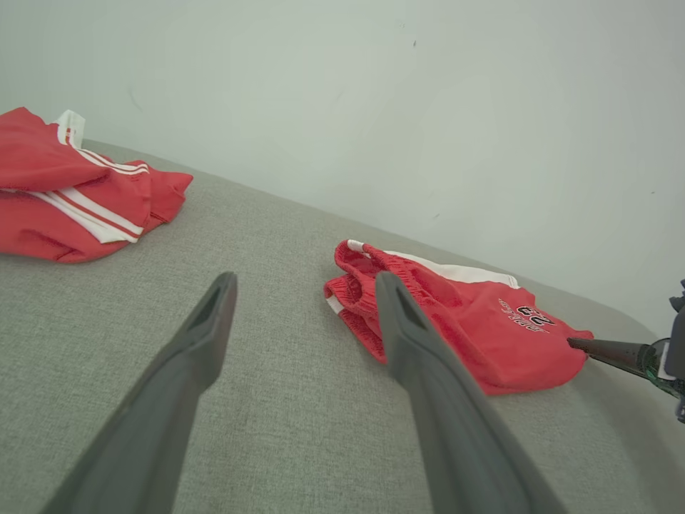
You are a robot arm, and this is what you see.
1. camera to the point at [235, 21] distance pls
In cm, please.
47.2 centimetres.
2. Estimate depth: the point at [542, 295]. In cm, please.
52.9 centimetres.
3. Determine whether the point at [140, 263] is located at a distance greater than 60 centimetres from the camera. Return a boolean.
False
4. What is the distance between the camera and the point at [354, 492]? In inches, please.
7.6 inches.
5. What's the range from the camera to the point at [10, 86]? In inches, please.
18.5 inches.
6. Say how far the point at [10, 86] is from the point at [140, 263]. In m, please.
0.515 metres.
